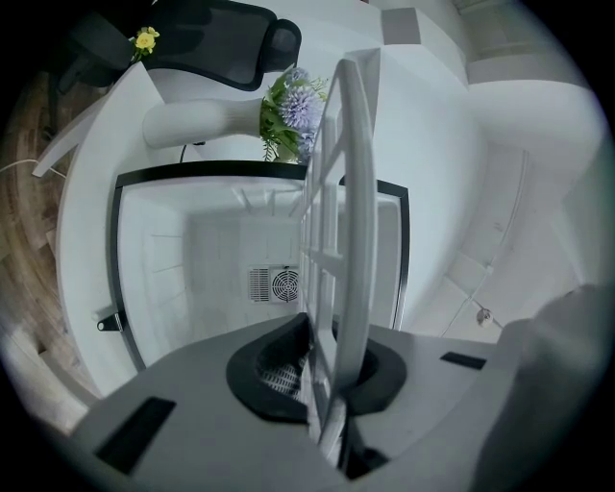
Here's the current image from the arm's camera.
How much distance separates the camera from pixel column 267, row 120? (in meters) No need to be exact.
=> Close to 0.18 m.
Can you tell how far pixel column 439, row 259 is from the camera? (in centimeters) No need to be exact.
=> It's 111 cm away.
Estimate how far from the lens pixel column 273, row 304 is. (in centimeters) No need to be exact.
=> I'd estimate 35 cm.
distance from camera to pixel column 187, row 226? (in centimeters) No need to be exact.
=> Close to 28 cm.
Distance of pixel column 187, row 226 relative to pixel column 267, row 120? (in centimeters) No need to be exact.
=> 28 cm or so.
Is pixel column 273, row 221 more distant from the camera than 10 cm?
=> Yes.
